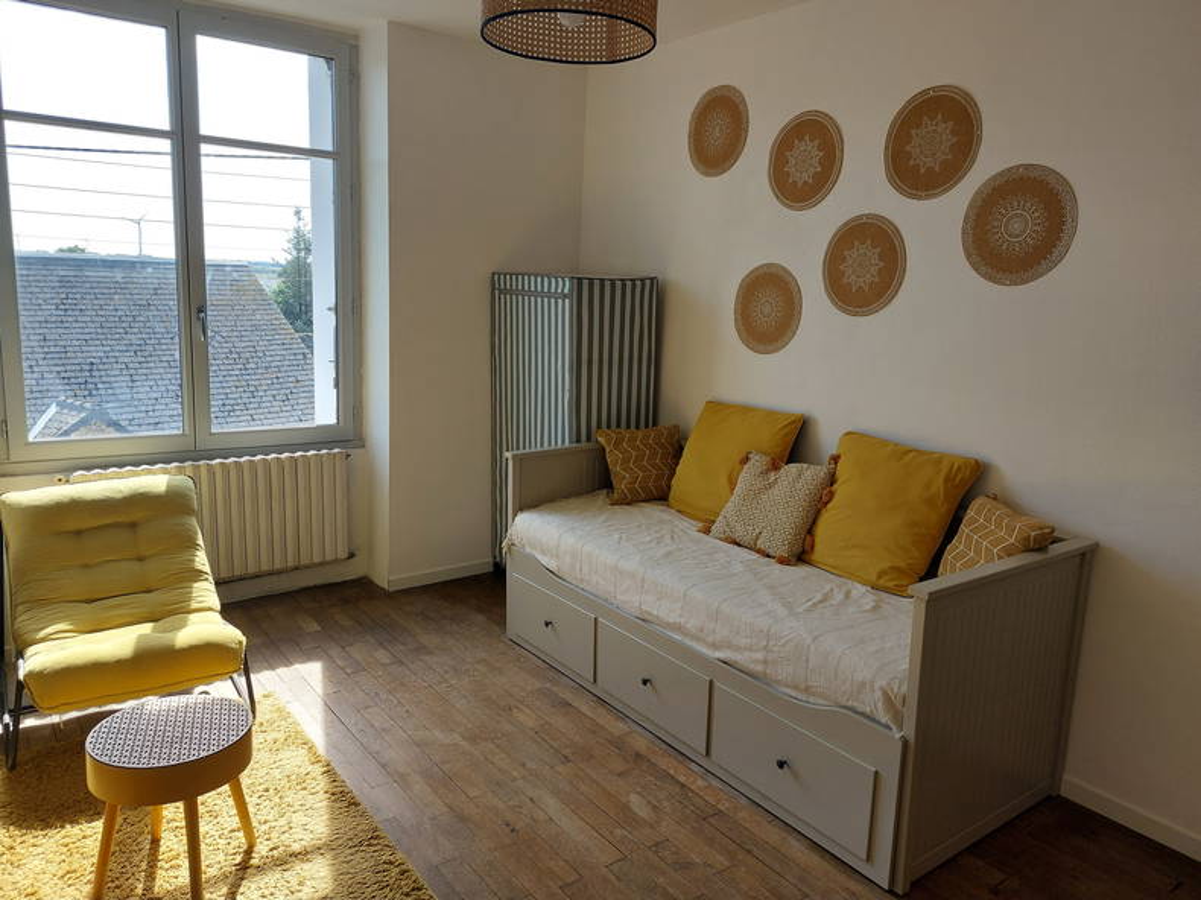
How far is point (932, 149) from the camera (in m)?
2.865
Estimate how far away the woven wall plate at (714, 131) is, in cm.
370.2
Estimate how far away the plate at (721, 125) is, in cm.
370.2
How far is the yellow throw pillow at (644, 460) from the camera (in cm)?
389.0
